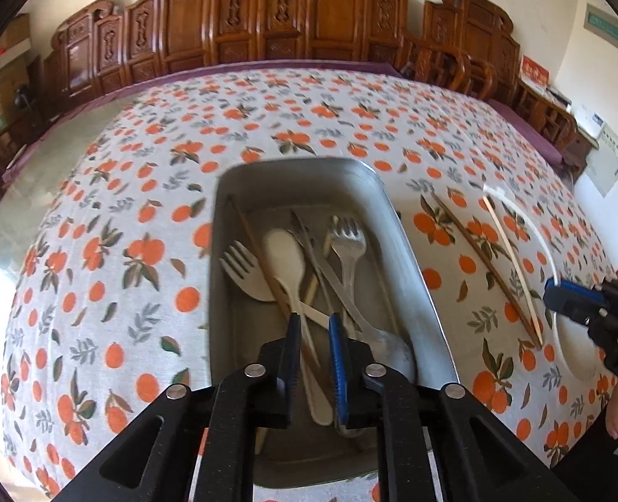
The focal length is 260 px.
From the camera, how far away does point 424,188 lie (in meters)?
0.270

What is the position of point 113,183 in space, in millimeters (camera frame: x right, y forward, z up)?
(-254, 256, 89)

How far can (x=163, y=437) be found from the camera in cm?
4.6

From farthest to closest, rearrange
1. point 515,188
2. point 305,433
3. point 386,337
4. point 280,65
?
point 280,65 > point 515,188 > point 386,337 > point 305,433

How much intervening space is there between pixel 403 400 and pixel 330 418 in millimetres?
99

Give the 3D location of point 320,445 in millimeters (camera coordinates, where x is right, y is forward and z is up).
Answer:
(6, 127, -121)

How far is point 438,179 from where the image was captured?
0.930 feet

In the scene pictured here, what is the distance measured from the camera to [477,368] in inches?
6.14

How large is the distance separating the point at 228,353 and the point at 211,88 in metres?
0.517

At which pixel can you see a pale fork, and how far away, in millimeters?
(243, 271), 176 millimeters

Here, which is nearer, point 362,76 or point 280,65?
point 362,76

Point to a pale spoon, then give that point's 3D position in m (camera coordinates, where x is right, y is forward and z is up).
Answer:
[285,253], at (-0.017, 0.186, -0.002)

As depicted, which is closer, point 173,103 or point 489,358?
point 489,358

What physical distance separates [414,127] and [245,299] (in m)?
0.370

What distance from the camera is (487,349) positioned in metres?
0.164

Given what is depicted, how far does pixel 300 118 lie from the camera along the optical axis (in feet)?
1.127

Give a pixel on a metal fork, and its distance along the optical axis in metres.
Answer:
(348,240), 0.194 metres

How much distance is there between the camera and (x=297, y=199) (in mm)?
227

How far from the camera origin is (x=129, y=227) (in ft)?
0.710

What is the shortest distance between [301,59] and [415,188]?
1.096 meters
